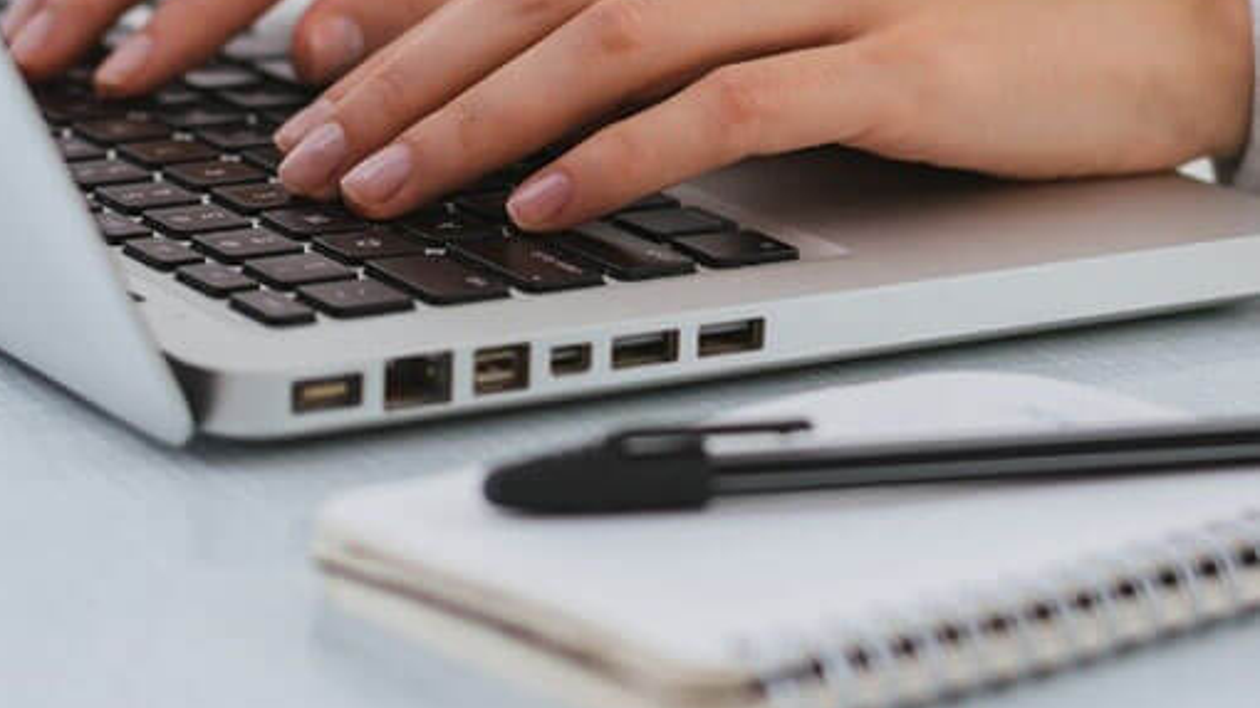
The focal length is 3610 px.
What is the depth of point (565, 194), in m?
0.71
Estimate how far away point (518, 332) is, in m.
0.65
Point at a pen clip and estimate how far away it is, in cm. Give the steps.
Position in the image: (691, 436)
Endpoints: (605, 446), (813, 422)
Apparent size = sqrt((813 - 605)**2 + (446 - 422)**2) = 209 px
Physical size ~ 3.3 cm
Distance from the camera = focal length * physical size / apparent size = 3610 * 3.3 / 209 = 57.0 cm
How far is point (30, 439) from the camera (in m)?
0.64
